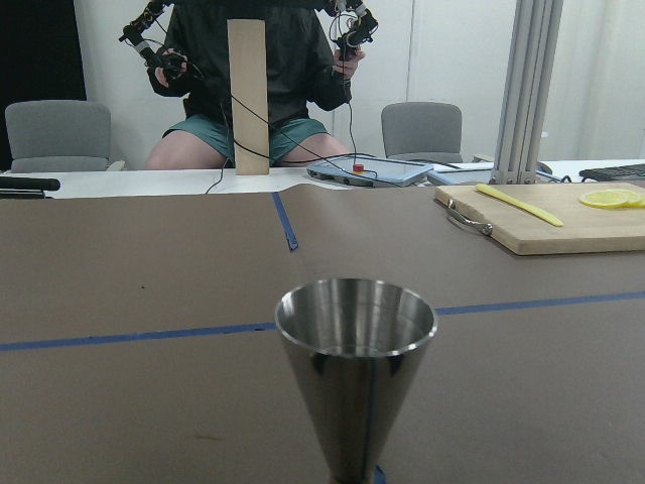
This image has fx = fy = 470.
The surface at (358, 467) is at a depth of 0.149 m.
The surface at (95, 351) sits 0.324 m from the camera.
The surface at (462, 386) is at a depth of 0.294 m.
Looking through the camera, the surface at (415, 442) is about 0.250 m away.
